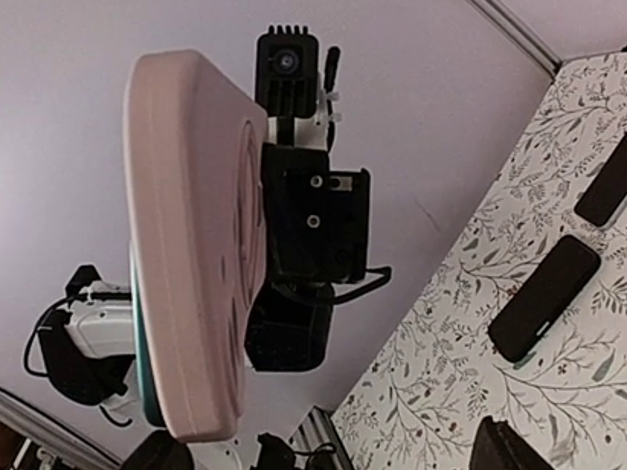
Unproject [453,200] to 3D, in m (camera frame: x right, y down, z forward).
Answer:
(0.235, -0.056, 0.850)

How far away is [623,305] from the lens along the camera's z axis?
436 mm

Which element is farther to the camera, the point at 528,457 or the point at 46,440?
the point at 46,440

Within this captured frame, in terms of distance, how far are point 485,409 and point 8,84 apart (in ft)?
2.55

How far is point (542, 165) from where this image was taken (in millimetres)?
683

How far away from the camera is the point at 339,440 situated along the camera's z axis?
2.439ft

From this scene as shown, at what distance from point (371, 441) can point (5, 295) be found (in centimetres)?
59.2

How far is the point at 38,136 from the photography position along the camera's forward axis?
693mm

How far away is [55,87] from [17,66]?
0.240ft

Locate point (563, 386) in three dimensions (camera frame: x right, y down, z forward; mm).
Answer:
(239, 150, 449)

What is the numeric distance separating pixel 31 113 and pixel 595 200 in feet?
2.54

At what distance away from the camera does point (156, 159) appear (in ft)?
0.26

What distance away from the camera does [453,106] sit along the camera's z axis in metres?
0.82

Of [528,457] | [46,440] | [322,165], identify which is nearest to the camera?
[528,457]

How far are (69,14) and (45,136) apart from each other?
18.7cm

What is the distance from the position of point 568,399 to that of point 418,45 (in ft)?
1.93

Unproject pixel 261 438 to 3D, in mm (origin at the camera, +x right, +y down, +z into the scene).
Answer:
(-65, 255, 616)

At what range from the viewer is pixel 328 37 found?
0.76 meters

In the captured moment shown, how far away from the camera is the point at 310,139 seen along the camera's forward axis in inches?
11.86

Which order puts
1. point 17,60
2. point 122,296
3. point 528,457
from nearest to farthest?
point 528,457
point 122,296
point 17,60

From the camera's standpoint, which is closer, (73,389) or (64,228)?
(73,389)

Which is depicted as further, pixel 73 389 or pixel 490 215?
pixel 490 215

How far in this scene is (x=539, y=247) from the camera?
1.963 feet
